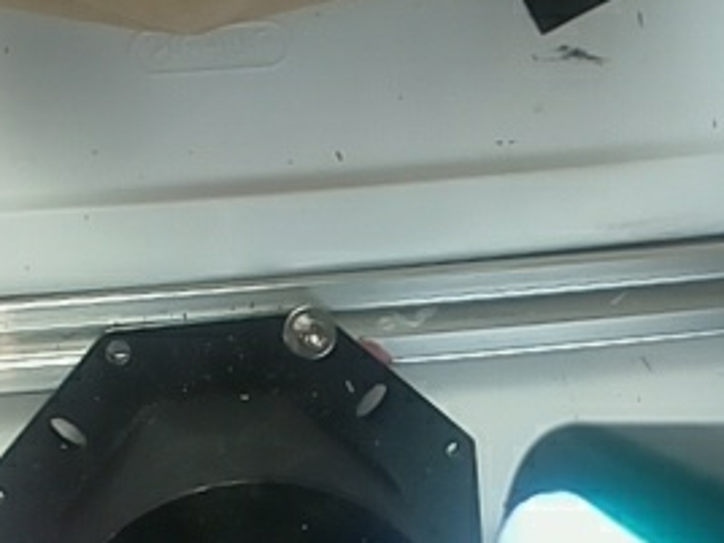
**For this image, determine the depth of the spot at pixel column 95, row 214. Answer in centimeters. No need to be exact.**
~28 centimeters

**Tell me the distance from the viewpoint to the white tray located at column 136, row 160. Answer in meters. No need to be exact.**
~0.28 meters

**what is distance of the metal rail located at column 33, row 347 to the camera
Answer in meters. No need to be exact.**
~0.28 meters

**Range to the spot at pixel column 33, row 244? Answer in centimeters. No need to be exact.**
~28 centimeters

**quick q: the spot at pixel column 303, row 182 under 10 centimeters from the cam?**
nope

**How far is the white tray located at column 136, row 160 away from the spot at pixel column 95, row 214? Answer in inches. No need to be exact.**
~1 inch

